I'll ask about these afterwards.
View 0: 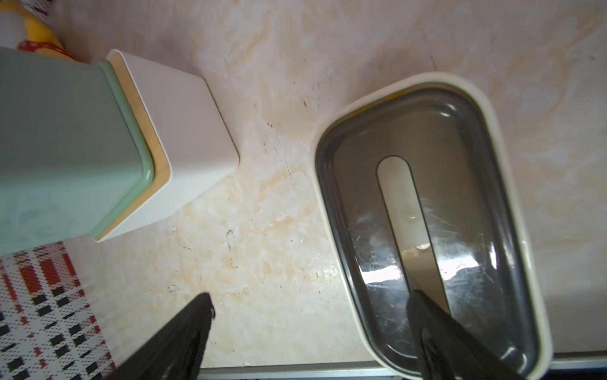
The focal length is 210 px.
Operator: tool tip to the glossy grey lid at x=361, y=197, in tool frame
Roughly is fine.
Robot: right: 4 cm, up: 1 cm, forward: 8 cm
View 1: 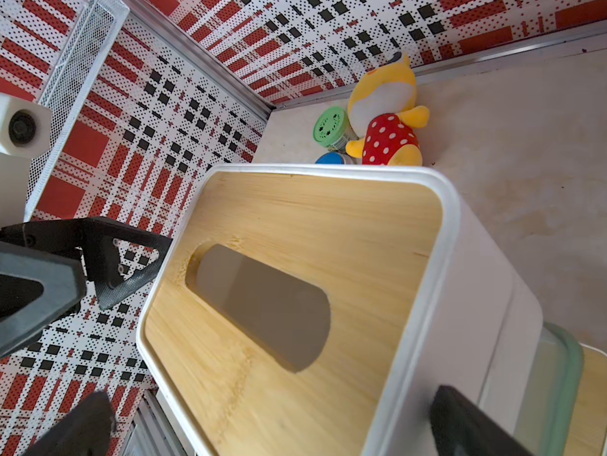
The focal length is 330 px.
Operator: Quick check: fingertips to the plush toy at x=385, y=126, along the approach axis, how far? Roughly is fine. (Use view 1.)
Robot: 41 cm
